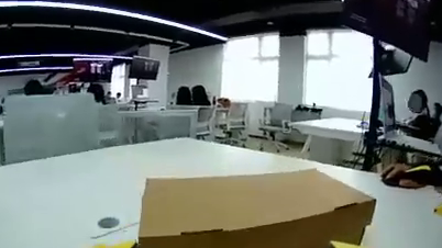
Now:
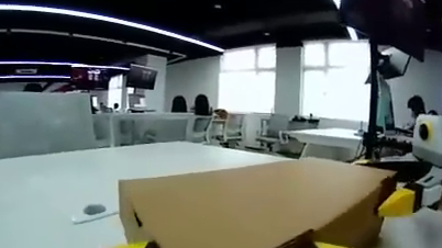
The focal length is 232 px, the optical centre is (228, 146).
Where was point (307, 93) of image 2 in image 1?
[310, 82]
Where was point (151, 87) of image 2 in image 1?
[154, 77]
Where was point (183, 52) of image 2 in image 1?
[186, 40]
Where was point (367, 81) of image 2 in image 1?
[370, 76]
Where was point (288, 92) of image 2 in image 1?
[291, 81]
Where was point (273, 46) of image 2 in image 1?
[276, 35]
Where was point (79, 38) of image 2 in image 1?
[81, 30]
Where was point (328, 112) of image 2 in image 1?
[331, 101]
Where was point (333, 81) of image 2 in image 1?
[336, 71]
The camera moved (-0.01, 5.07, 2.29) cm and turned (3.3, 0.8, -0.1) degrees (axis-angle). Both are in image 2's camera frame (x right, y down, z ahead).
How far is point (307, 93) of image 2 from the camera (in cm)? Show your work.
Match in image 1: (310, 82)
Lens distortion: too large to triangulate
Depth: about 465.6 cm
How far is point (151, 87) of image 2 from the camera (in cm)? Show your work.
Match in image 1: (154, 77)
Lens distortion: too large to triangulate
Depth: about 360.2 cm
